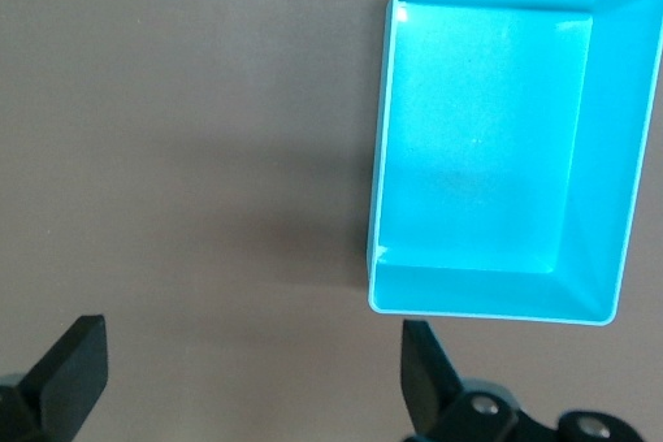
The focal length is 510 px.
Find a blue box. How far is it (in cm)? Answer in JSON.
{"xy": [614, 160], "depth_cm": 49.0}
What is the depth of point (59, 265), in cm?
59.7
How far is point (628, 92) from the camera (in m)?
0.47
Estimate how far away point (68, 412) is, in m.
0.12
